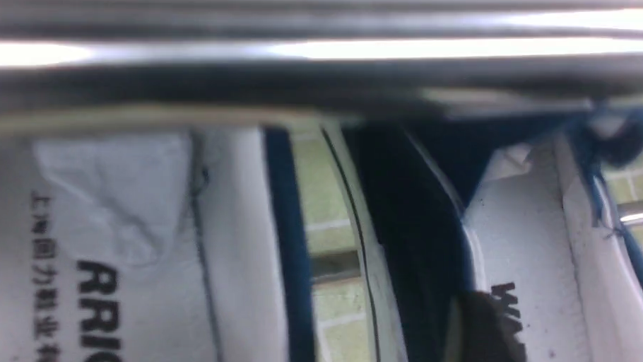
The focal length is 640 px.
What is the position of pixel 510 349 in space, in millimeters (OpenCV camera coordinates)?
(28, 25, 94)

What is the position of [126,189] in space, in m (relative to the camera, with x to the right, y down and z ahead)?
(-0.041, 0.002, 0.136)

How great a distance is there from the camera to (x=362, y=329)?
0.264 meters

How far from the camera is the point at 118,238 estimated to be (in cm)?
13.7

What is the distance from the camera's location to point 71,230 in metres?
0.137

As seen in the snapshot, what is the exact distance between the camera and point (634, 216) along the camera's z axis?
343 millimetres

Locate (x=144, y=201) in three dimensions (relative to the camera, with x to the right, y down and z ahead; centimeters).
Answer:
(-3.8, 0.4, 13.7)

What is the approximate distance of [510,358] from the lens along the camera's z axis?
0.092m

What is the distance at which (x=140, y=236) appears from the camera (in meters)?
0.137

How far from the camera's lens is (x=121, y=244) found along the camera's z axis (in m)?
0.137

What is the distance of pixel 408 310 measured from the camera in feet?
0.483

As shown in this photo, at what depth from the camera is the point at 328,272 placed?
0.264m
